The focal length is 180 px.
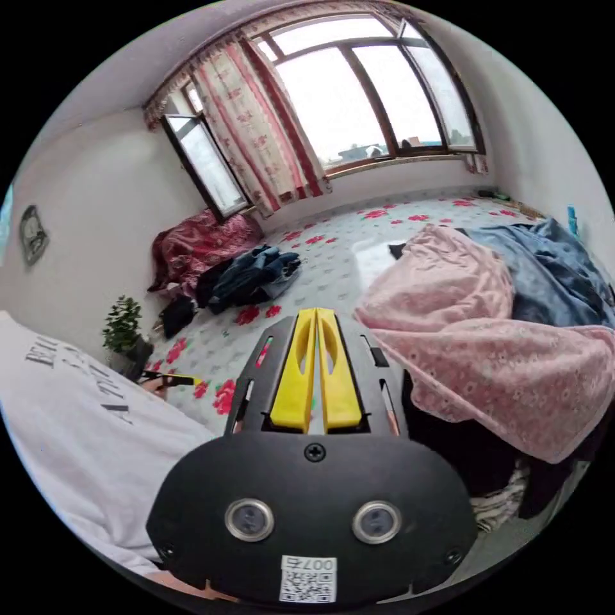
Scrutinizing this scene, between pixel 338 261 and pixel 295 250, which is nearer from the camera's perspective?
pixel 338 261

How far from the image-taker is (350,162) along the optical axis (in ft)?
4.658

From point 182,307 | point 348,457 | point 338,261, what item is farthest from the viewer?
point 182,307

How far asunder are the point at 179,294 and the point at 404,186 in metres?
2.262

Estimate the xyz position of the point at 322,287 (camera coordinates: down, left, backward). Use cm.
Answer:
(-11.2, -5.9, -78.4)

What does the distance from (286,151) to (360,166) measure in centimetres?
71.6

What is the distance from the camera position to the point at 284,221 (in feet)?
6.069

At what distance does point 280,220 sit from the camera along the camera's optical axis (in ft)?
6.025

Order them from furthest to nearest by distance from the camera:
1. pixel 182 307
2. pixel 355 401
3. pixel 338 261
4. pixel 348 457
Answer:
pixel 182 307 → pixel 338 261 → pixel 355 401 → pixel 348 457

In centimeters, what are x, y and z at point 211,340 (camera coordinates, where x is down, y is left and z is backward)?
(13.7, 49.5, -83.6)

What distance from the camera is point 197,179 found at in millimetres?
1255

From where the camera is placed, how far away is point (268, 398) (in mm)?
66

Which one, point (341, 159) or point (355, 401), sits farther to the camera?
point (341, 159)

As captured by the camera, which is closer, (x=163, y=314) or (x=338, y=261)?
(x=338, y=261)

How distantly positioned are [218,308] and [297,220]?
1331 millimetres

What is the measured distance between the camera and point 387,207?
1.280 metres

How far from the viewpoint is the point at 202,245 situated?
1.419m

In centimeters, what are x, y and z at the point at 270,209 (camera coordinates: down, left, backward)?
(-108.7, 40.7, -168.1)

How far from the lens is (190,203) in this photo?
5.350 ft

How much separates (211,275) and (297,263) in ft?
1.845

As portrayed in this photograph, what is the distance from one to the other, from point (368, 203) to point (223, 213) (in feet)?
4.786

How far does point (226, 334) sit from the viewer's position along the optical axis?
32.44 inches

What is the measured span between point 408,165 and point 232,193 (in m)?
1.930
